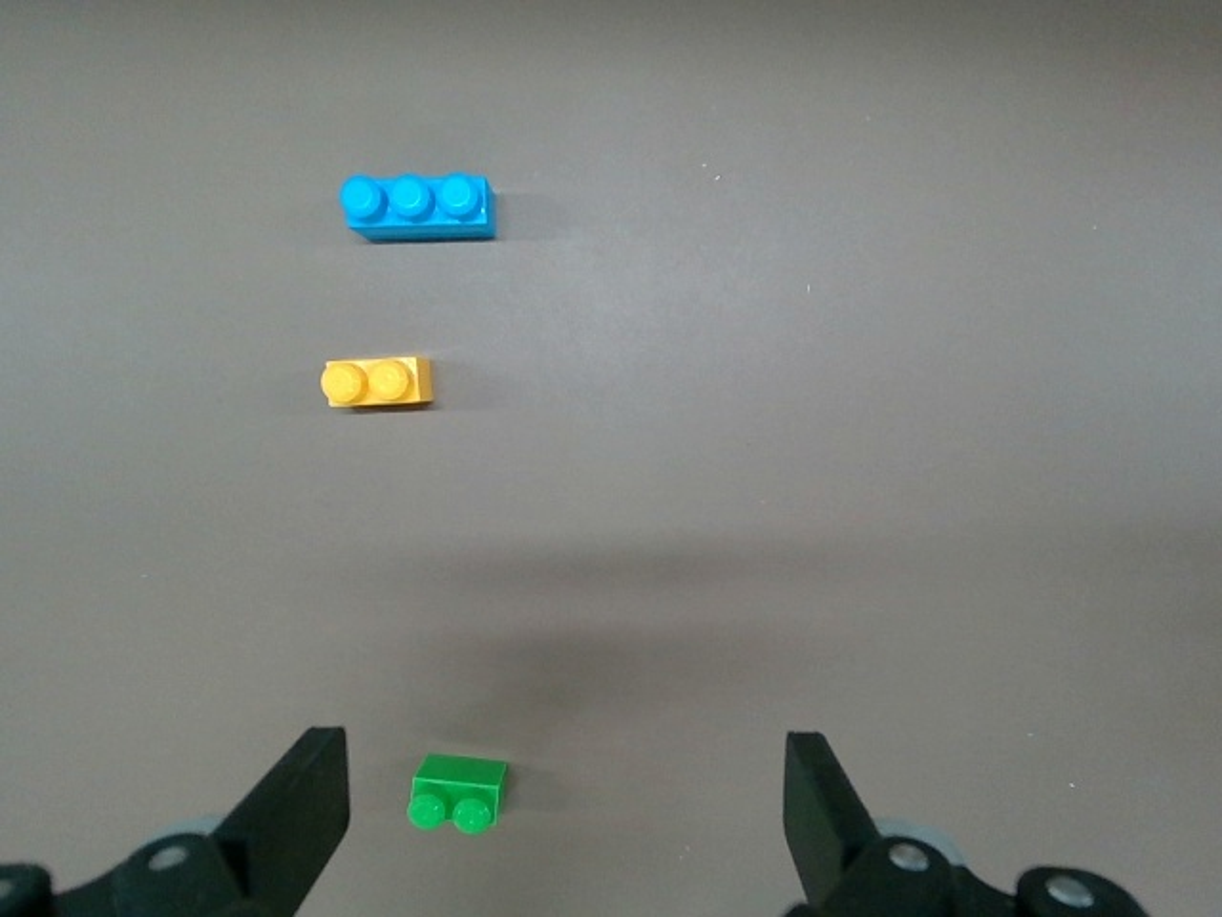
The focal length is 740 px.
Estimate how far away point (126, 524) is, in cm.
54.6
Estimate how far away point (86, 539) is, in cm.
54.7
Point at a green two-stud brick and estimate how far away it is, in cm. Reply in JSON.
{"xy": [461, 791], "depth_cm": 52.4}
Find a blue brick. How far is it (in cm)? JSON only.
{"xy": [409, 209], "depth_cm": 48.1}
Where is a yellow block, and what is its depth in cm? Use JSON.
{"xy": [388, 381], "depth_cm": 49.1}
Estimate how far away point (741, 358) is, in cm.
53.7
